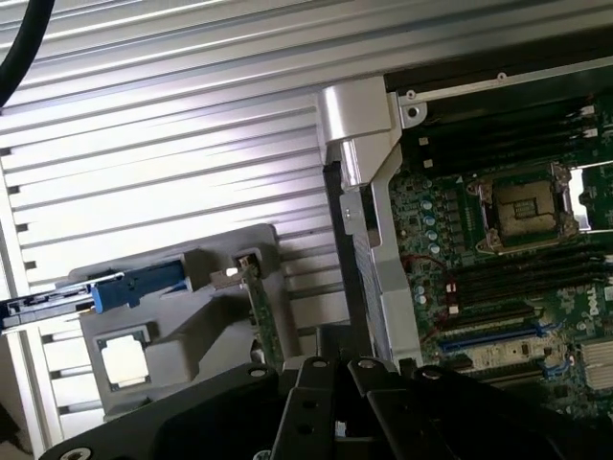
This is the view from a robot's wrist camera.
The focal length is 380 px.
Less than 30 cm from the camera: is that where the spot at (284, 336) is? Nope.
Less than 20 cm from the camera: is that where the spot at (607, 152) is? Nope.
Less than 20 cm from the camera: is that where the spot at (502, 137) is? Nope.
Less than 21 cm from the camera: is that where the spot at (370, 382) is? Yep.
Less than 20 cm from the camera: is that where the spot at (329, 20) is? Nope.
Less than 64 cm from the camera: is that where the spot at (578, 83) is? Yep.
